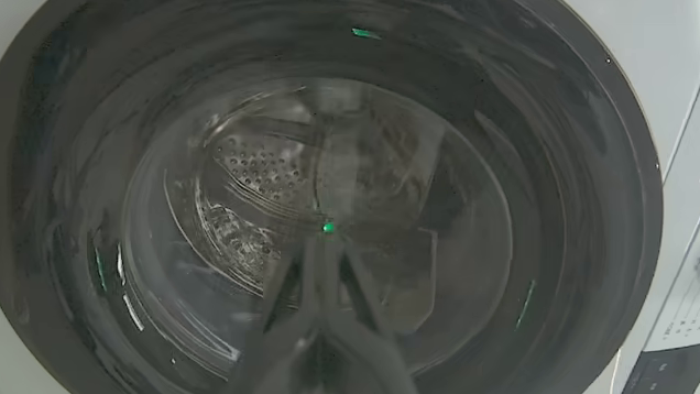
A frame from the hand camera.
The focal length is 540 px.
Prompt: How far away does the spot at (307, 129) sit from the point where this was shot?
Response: The depth of the spot at (307, 129) is 42.2 cm.

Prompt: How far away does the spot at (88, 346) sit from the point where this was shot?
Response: The depth of the spot at (88, 346) is 44.1 cm.

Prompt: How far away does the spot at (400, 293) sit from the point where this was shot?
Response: The depth of the spot at (400, 293) is 48.8 cm.

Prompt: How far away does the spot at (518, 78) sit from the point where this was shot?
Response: The depth of the spot at (518, 78) is 33.3 cm.

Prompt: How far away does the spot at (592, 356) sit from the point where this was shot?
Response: The depth of the spot at (592, 356) is 43.2 cm.

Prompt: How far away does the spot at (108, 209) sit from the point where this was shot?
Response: The depth of the spot at (108, 209) is 40.2 cm.

